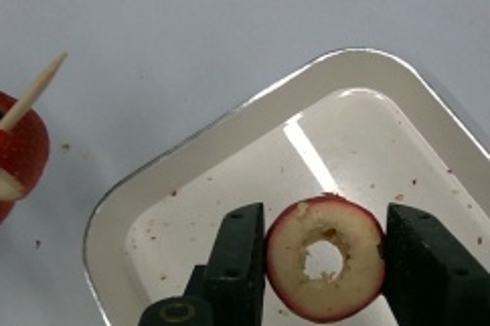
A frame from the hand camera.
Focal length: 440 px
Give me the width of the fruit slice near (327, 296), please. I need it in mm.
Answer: 21 mm
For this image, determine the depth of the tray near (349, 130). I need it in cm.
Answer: 18.6 cm
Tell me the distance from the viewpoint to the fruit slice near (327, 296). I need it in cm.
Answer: 8.2 cm
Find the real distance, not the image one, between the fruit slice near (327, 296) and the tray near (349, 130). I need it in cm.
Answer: 11.7 cm
